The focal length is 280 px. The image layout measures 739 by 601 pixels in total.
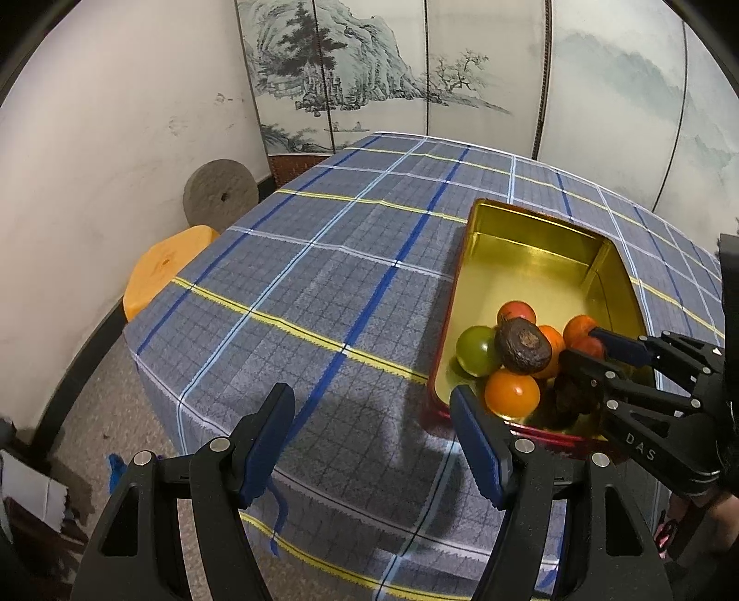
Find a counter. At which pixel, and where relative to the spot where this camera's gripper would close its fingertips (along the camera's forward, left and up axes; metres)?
(323, 277), offset (0.146, 0.046, 0.070)

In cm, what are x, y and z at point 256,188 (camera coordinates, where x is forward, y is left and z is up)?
(147.0, 67.0, 73.1)

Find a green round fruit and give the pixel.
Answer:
(476, 349)

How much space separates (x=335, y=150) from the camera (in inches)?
51.03

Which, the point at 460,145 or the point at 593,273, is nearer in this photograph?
the point at 593,273

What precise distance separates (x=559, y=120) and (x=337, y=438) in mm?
1002

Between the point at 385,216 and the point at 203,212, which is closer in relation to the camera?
the point at 385,216

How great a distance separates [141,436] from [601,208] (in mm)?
1457

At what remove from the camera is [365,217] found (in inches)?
13.49

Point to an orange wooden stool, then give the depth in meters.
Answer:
(167,268), 0.582 meters

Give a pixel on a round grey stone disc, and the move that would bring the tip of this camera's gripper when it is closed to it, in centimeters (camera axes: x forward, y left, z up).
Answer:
(221,193), offset (115.3, 80.3, 67.4)

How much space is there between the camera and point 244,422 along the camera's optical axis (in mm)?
83

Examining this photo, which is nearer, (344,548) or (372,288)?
(344,548)

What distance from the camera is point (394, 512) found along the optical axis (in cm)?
13.8

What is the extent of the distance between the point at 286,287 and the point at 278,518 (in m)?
0.207

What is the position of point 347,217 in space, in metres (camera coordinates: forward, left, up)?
(0.347, 0.029, 0.122)

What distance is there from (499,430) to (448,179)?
42.3 centimetres

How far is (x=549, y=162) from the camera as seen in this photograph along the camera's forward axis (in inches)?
27.73

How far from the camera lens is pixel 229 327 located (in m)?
0.245

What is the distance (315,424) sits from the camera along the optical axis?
0.182m

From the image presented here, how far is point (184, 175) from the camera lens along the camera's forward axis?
1110mm
